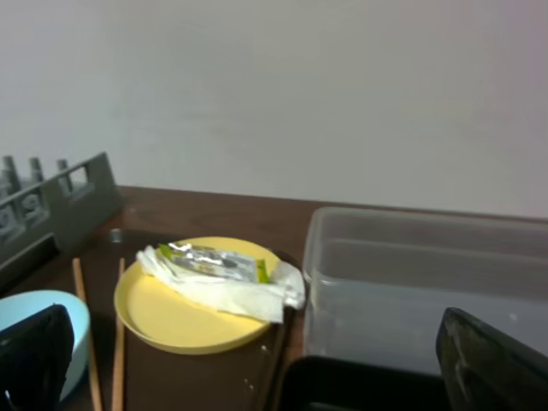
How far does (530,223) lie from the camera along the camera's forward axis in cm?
60.0

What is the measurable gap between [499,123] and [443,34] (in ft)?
0.50

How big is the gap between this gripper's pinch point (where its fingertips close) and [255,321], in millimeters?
286

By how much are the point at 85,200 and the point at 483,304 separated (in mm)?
514

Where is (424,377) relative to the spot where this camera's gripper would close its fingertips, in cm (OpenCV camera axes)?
(11.4, 8.9, 17.8)

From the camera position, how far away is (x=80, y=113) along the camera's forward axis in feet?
2.21

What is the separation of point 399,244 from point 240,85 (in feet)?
1.20

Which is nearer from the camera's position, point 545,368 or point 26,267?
point 545,368

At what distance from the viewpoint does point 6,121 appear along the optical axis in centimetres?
71.2

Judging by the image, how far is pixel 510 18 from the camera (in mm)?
499

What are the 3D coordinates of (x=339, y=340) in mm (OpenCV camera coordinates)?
(60, 124, 345)

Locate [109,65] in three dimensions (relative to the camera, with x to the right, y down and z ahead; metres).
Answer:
(-0.289, -0.245, 0.627)

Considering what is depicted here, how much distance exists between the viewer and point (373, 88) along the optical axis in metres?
0.56

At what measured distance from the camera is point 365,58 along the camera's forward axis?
0.55 m

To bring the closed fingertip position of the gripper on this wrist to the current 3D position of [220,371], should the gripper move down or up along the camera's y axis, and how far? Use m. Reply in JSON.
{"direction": "down", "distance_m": 0.111}

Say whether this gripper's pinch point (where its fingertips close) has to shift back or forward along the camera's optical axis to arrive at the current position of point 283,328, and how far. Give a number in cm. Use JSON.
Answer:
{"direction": "forward", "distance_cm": 26.5}

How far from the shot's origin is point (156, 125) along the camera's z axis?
2.146ft

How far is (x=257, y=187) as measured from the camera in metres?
0.67

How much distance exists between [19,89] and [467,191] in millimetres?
821

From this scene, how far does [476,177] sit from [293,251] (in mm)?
314

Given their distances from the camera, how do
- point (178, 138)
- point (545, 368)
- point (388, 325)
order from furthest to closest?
1. point (178, 138)
2. point (388, 325)
3. point (545, 368)

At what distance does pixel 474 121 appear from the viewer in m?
0.56

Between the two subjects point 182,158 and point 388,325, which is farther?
point 182,158

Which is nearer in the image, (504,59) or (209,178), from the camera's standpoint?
(504,59)

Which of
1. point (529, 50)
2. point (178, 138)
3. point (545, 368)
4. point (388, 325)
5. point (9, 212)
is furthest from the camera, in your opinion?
point (178, 138)

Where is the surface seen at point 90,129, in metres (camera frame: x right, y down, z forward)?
(-0.350, -0.145, 0.683)

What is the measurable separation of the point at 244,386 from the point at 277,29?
485mm
